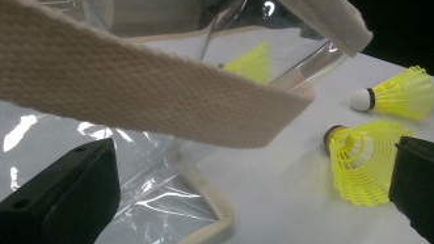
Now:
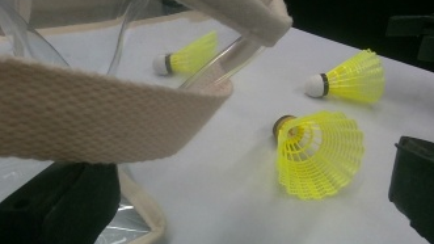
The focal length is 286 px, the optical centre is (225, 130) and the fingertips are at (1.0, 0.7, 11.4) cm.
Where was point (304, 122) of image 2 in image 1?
[356, 132]
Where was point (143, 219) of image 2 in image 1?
[212, 209]
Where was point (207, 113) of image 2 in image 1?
[293, 112]
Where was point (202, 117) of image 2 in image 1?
[289, 115]
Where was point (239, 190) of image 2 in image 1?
[294, 192]
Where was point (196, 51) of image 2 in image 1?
[248, 64]
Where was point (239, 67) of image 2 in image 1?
[318, 75]
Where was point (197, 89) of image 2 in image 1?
[285, 89]
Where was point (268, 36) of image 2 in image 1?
[355, 47]
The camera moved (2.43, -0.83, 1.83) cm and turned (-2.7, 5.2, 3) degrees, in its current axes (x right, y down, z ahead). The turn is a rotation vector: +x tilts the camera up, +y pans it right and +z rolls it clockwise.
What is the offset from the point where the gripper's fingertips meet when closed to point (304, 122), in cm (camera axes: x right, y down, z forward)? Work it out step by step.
In image 1: (356, 132)
Lens distortion: small
Corrected for the turn = (356, 132) rotated by (2.7, -5.2, -3) degrees = (326, 113)
Shift in x = 326 − 304 = 22 px
Pixels from centre = 326 − 225 = 101 px
Depth = (focal length × move right − pixels from centre × move ahead) ÷ shift = (286 × 2.43 − 101 × 1.83) ÷ 22 = (694.98 − 184.83) ÷ 22 = 510.15 ÷ 22 = 23.2 cm
Right of the camera = (x − centre x) × depth ÷ focal length = (304 − 225) × 23.2 ÷ 286 = 6.4 cm
Down from the camera = (y − centre y) × depth ÷ focal length = (122 − 130) × 23.2 ÷ 286 = -0.6 cm
From the fingertips = (right, down, depth) − fingertips = (6.4, -0.6, 23.2) − (1.0, 0.7, 11.4) = (5.4, -1.3, 11.8) cm
Would closing now pinch that exact spot? no
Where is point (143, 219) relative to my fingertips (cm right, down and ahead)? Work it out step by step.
In image 1: (212, 209)
Lens distortion: small
Corrected for the turn = (212, 209) rotated by (2.7, -5.2, -3) degrees = (190, 196)
Shift in x = 190 − 143 = 47 px
Pixels from centre = 190 − 225 = -35 px
Depth = (focal length × move right − pixels from centre × move ahead) ÷ shift = (286 × 2.43 − (-35) × 1.83) ÷ 47 = (694.98 − (-64.05)) ÷ 47 = 759.03 ÷ 47 = 16.1 cm
Right of the camera = (x − centre x) × depth ÷ focal length = (143 − 225) × 16.1 ÷ 286 = -4.6 cm
Down from the camera = (y − centre y) × depth ÷ focal length = (219 − 130) × 16.1 ÷ 286 = 5.0 cm
From the fingertips = (right, down, depth) − fingertips = (-4.6, 5.0, 16.1) − (1.0, 0.7, 11.4) = (-5.6, 4.3, 4.7) cm
Would closing now pinch that exact spot? no
